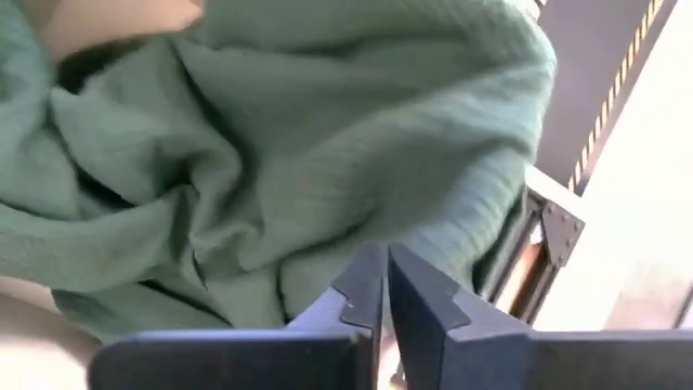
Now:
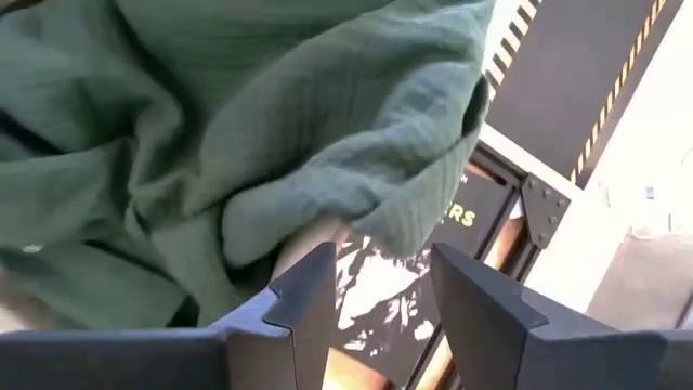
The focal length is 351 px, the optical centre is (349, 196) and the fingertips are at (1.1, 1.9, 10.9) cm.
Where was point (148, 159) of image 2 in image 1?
[209, 210]
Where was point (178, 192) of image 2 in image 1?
[235, 244]
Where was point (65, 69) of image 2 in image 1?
[146, 131]
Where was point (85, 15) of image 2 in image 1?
[158, 75]
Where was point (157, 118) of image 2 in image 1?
[218, 169]
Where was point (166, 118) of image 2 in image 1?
[226, 169]
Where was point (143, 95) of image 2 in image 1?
[207, 148]
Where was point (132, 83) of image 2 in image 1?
[199, 137]
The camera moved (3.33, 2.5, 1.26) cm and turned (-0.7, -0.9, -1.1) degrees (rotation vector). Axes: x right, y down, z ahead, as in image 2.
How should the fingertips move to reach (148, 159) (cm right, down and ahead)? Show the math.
Same point in image 1: (209, 210)
Lens distortion: small
With the camera's turn undone = (209, 210) rotated by (0.7, 0.9, 1.1) degrees = (215, 203)
Disparity in x = 215 - 148 = 67 px
Pixels from centre = 215 - 349 = -134 px
Depth = (focal length · move right - pixels from centre · move ahead) / disparity = (351 · 3.33 - (-134) · 1.26) / 67 = (1168.83 - (-168.84)) / 67 = 1337.67 / 67 = 20.0 cm
Right of the camera = (x - centre x) · depth / focal length = (148 - 349) · 20.0 / 351 = -11.5 cm
Down from the camera = (y - centre y) · depth / focal length = (159 - 196) · 20.0 / 351 = -2.1 cm
From the fingertips = (right, down, depth) - fingertips = (-11.5, -2.1, 20.0) - (1.1, 1.9, 10.9) = (-12.6, -4.0, 9.1) cm
Between the fingers? no
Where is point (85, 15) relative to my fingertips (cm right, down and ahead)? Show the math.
Same point in image 1: (158, 75)
Lens distortion: small
With the camera's turn undone = (158, 75) rotated by (0.7, 0.9, 1.1) degrees = (167, 68)
Disparity in x = 167 - 85 = 82 px
Pixels from centre = 167 - 349 = -182 px
Depth = (focal length · move right - pixels from centre · move ahead) / disparity = (351 · 3.33 - (-182) · 1.26) / 82 = (1168.83 - (-229.32)) / 82 = 1398.15 / 82 = 17.1 cm
Right of the camera ≈ -13.1 cm
Down from the camera ≈ -8.9 cm
From the fingertips = (right, down, depth) - fingertips = (-13.1, -8.9, 17.1) - (1.1, 1.9, 10.9) = (-14.2, -10.8, 6.2) cm
Between the fingers? no
